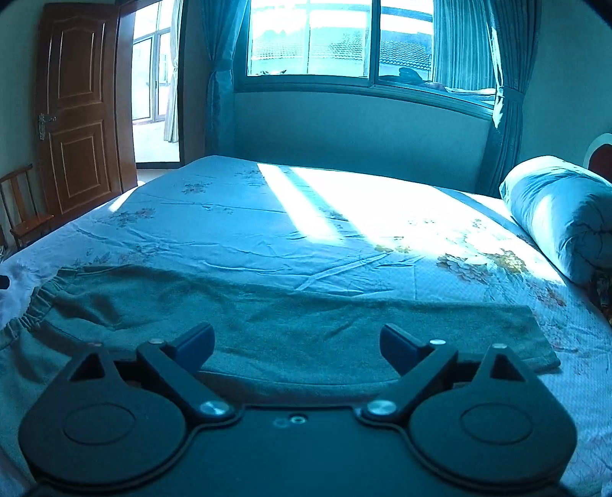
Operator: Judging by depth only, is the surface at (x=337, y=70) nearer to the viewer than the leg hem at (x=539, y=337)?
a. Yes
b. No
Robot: b.
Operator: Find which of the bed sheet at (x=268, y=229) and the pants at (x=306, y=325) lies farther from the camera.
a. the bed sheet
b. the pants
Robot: a.
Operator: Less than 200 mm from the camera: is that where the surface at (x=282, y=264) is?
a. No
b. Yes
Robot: a.
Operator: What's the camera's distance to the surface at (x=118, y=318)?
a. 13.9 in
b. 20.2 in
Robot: a.
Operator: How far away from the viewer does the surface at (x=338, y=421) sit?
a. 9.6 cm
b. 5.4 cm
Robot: b.
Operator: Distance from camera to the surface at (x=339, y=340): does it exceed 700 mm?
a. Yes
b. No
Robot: b.
